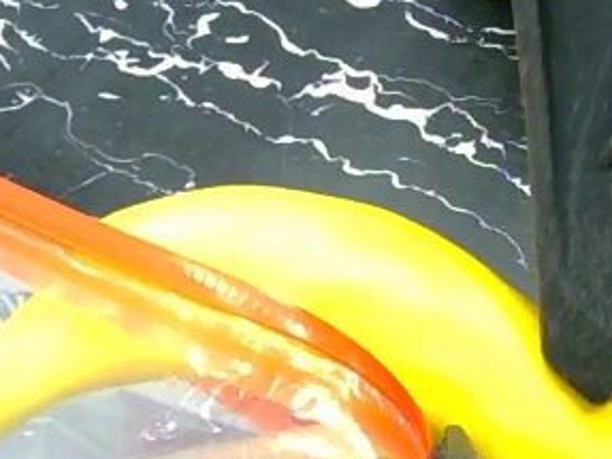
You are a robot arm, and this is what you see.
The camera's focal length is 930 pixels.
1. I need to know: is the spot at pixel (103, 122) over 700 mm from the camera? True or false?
false
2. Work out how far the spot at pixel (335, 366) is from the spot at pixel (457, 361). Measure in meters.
0.020 m or so.
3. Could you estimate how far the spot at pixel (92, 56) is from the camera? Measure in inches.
Close to 19.3 in.
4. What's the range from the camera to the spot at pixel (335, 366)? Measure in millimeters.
About 128 mm from the camera.
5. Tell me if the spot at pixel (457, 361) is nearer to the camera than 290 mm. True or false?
true
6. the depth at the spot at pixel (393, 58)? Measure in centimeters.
The depth is 46.4 cm.
